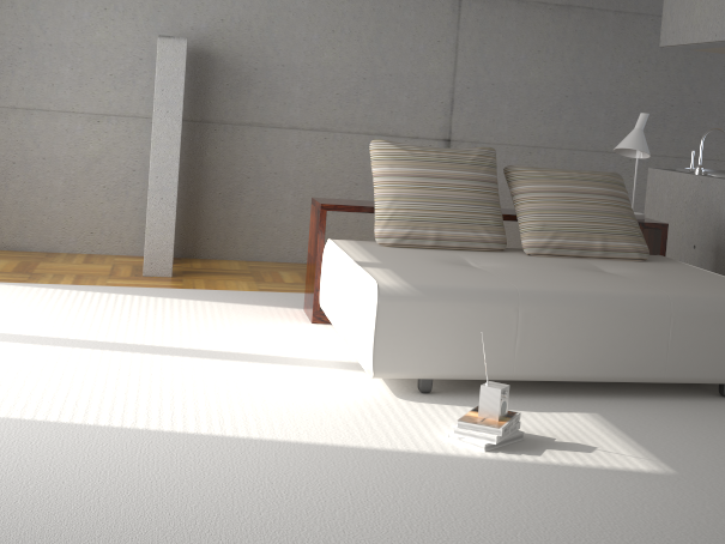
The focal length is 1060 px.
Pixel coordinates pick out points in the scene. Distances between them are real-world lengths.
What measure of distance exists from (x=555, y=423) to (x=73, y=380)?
6.95 ft

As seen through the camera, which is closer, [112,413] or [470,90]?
[112,413]

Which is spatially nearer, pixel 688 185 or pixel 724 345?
pixel 724 345

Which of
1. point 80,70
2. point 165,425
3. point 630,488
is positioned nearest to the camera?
point 630,488

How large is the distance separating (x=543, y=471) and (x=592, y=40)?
574 centimetres

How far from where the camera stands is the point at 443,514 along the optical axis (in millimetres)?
3509

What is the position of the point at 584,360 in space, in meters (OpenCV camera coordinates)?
(1.05, 0.41, 4.99)

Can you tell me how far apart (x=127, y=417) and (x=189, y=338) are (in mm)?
1459

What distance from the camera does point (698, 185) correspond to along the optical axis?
7.40 meters

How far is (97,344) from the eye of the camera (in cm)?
551

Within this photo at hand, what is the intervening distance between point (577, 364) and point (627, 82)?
469 cm

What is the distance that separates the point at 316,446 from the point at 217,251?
466 cm

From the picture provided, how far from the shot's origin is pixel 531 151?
8928 mm

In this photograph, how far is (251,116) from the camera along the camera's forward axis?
8.47 m

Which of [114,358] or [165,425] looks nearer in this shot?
[165,425]

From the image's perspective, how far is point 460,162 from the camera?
6275 mm

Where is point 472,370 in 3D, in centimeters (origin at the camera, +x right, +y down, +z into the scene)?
(51, 45, 490)

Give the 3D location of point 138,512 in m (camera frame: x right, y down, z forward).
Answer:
(-0.68, 0.73, 3.39)

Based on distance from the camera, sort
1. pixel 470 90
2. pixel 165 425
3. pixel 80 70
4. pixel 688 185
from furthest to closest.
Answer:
1. pixel 470 90
2. pixel 80 70
3. pixel 688 185
4. pixel 165 425

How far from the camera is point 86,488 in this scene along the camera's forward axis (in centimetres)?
356

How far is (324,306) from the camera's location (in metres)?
6.13

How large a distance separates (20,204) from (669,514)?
6.07 m

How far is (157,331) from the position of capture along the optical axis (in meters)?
5.90
